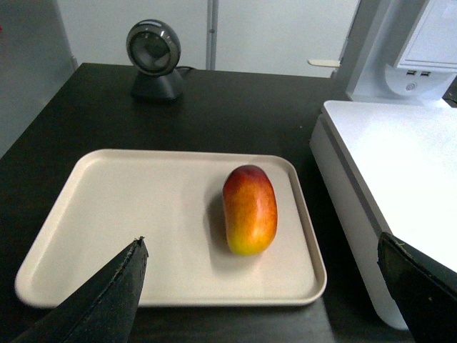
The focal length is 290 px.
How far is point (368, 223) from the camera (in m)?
0.281
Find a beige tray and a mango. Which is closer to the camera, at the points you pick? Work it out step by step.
Beige tray: pixel (121, 196), depth ≈ 36.2 cm
Mango: pixel (248, 192), depth ≈ 30.6 cm
Depths: 30.6 < 36.2
Closer to the camera: mango
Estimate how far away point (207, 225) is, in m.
0.337
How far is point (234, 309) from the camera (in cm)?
27.4
